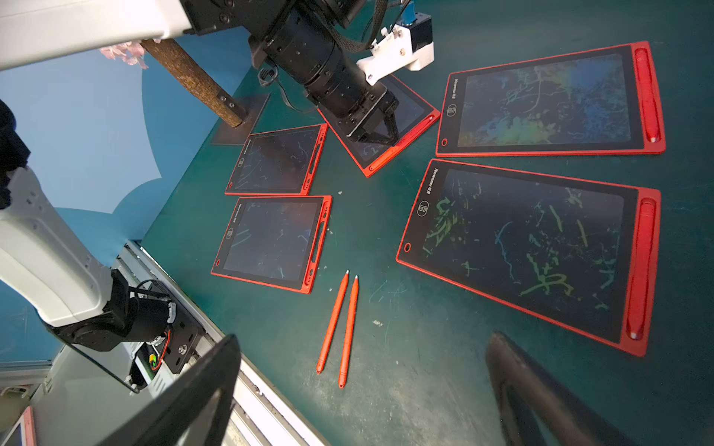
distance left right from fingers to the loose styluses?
1.2cm to the left

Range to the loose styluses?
approximately 31.1cm

